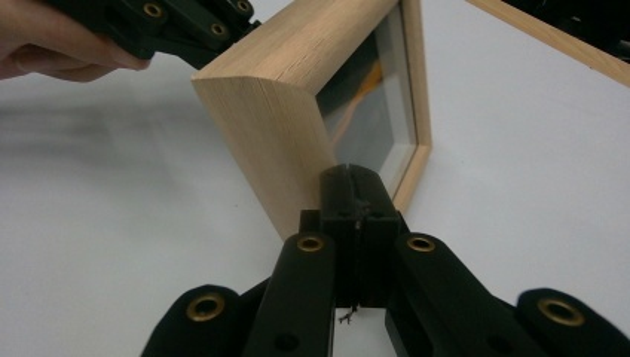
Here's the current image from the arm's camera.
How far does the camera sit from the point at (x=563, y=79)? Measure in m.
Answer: 0.295 metres
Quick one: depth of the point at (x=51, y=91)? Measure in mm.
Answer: 241 millimetres
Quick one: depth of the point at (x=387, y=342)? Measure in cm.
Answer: 15.2 centimetres
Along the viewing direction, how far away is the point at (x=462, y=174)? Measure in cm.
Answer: 21.8 centimetres
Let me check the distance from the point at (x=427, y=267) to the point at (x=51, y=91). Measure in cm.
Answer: 29.4 centimetres
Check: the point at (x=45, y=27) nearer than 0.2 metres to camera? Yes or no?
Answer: Yes
